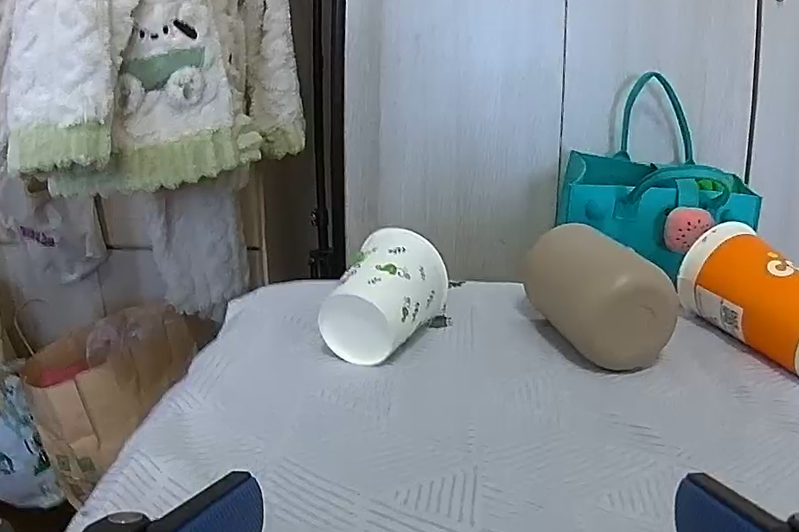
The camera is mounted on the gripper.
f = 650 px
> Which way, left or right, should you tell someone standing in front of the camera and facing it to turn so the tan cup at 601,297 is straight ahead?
left
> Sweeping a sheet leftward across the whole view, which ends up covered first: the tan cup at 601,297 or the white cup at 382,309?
the tan cup
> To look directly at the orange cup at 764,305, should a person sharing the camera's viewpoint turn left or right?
right
